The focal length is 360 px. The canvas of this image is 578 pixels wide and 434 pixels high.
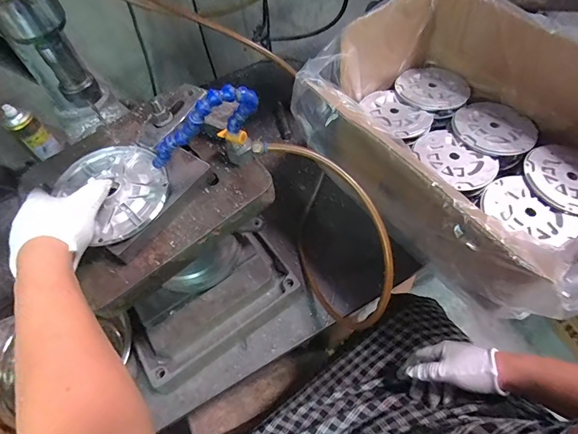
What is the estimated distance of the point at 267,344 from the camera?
0.666m

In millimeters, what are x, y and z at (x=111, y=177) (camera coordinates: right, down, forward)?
(-212, -47, 435)

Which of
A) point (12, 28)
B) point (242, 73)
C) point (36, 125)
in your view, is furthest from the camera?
point (242, 73)

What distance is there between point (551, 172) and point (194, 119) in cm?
55.5

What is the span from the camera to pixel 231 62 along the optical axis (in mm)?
1199

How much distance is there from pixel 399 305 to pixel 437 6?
571 mm

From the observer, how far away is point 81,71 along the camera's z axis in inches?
13.50

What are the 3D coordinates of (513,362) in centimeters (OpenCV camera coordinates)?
(28.7, 18.6, 46.5)

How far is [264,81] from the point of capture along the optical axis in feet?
3.521

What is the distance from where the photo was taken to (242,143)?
1.494 feet

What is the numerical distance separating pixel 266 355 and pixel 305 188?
0.376m

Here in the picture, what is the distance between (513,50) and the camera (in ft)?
1.997

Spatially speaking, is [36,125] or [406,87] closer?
[406,87]

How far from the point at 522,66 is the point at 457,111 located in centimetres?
11.6

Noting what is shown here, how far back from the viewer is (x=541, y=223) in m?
0.540

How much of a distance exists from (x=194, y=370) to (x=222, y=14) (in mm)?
1056

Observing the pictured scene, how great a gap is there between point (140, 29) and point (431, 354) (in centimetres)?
107.7

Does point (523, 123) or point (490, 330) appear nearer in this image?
point (523, 123)

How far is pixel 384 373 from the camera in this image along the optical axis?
1.972ft

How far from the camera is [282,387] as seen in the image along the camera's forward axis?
0.976 m

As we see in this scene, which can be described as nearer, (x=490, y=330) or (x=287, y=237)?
(x=287, y=237)

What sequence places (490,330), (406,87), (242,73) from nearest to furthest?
(406,87), (242,73), (490,330)

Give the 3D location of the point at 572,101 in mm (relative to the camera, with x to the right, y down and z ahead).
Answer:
(441, -179, 567)
